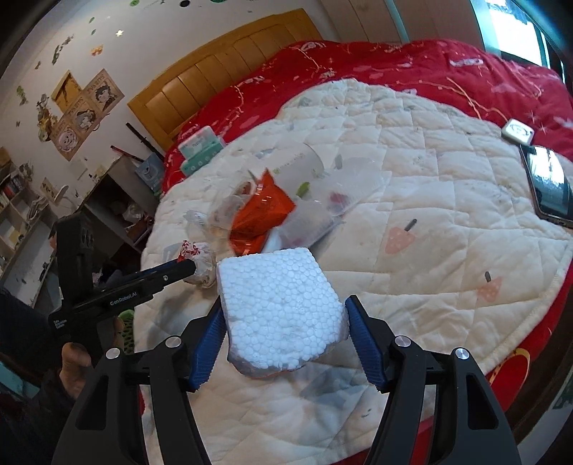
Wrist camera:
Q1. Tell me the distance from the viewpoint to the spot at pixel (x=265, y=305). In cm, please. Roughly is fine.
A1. 10 cm

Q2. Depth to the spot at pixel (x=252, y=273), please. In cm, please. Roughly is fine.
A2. 11 cm

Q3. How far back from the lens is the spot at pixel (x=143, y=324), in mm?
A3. 276 mm

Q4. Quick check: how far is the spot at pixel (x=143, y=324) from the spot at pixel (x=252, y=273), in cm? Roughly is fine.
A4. 29 cm

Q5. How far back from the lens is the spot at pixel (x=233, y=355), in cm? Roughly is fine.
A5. 8 cm

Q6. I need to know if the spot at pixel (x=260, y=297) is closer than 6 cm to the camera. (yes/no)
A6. No

